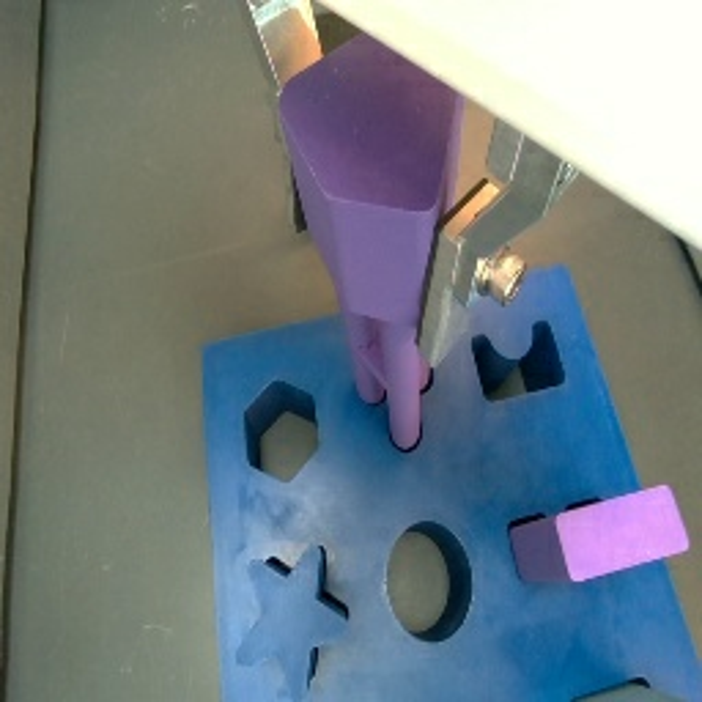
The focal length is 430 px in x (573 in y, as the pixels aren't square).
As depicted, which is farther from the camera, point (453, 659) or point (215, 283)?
point (215, 283)

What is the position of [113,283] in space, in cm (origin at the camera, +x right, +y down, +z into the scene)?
(-17.0, -3.9, 31.7)

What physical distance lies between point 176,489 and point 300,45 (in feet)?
0.71

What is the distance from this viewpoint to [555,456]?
235mm

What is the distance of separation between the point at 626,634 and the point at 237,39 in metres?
0.44

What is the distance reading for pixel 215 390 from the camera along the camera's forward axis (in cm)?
24.4

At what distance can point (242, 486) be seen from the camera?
9.00 inches

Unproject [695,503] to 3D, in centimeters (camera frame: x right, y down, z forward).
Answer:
(23.0, 7.3, 27.8)

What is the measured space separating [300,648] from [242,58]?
14.45 inches

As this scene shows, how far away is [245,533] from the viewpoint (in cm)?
22.2

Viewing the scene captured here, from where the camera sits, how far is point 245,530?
8.74 inches

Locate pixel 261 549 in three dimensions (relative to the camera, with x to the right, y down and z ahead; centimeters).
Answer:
(-4.1, 7.5, 22.0)

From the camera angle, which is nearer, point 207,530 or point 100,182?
point 207,530

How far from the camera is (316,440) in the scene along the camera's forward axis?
28.2cm

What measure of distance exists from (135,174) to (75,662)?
26.4 centimetres

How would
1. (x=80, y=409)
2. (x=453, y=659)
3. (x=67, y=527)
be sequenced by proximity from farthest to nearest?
(x=80, y=409) > (x=67, y=527) > (x=453, y=659)

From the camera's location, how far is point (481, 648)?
8.20 inches

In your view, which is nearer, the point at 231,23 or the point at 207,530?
the point at 207,530

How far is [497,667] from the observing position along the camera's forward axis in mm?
206

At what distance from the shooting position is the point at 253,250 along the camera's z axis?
1.073 feet

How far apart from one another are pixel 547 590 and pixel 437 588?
66 millimetres

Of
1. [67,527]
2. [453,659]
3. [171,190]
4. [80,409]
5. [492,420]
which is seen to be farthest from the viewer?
[171,190]

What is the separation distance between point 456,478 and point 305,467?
0.08 m
